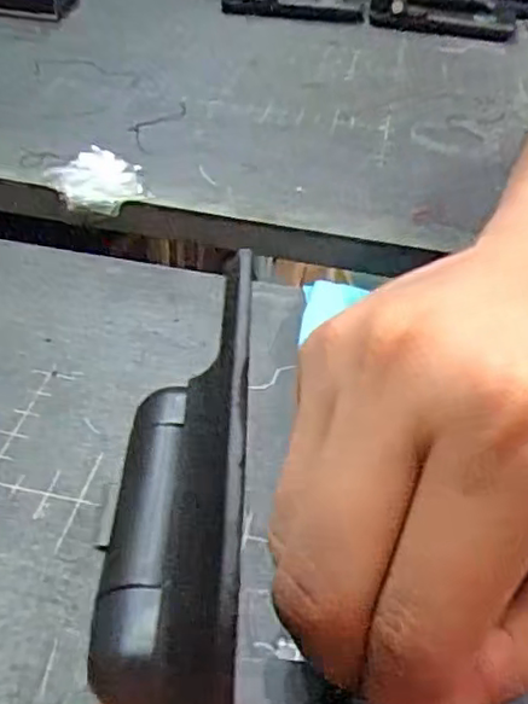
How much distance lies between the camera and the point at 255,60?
496 mm

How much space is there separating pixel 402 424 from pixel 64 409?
0.144 metres

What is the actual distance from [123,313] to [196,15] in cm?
38.0

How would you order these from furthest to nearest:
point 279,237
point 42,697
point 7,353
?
point 279,237 > point 7,353 > point 42,697

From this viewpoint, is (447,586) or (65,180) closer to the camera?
(447,586)

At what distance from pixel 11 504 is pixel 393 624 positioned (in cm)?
12.8

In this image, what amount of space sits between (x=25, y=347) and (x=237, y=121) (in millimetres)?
225

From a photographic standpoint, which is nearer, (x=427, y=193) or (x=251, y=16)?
(x=427, y=193)

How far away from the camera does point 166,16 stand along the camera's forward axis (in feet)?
1.877

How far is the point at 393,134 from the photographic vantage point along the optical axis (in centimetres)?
42.9

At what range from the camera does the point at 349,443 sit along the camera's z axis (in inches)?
5.34

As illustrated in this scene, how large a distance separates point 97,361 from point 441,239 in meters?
0.167

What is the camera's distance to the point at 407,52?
1.737 ft

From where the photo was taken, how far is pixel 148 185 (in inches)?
14.02

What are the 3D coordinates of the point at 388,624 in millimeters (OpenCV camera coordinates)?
(22, 48, 129)

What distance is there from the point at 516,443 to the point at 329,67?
17.02 inches

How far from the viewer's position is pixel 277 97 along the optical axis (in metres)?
0.457

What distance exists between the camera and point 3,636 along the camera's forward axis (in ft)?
0.590

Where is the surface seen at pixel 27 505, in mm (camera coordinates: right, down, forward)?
(-69, 45, 212)

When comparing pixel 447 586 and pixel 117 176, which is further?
pixel 117 176

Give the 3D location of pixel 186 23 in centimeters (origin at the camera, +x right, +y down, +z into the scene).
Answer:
(-5.8, -24.5, 56.2)

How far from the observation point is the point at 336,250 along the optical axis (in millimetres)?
343

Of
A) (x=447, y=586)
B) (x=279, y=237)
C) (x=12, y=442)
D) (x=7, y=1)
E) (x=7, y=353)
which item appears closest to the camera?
(x=447, y=586)
